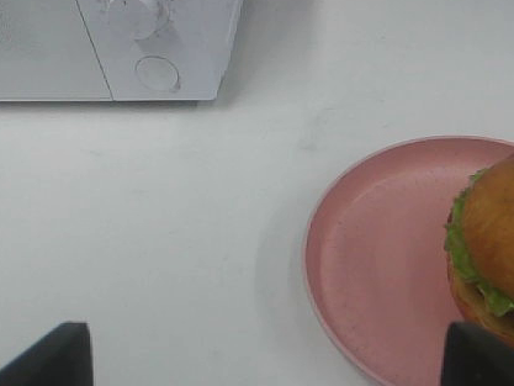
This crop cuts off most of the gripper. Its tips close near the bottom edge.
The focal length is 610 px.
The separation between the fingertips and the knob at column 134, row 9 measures thirty-eight centimetres.
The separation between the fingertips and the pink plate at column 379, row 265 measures thirty-one centimetres.
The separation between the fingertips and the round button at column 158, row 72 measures forty-two centimetres.
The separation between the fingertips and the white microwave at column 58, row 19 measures forty-three centimetres.
